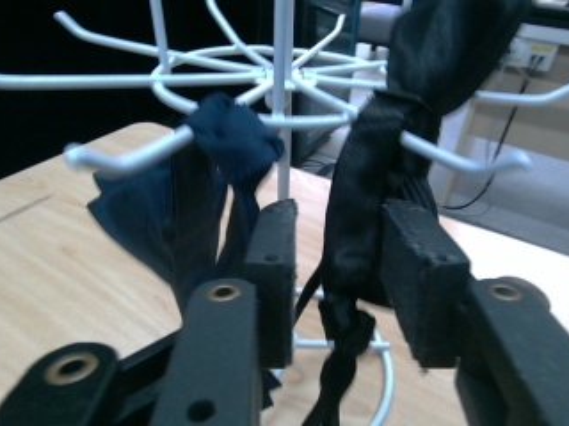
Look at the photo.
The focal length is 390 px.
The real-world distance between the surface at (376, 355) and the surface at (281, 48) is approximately 22.3 cm.
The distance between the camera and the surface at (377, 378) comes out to 26.5 cm.
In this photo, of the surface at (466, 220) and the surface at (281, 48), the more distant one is the surface at (466, 220).
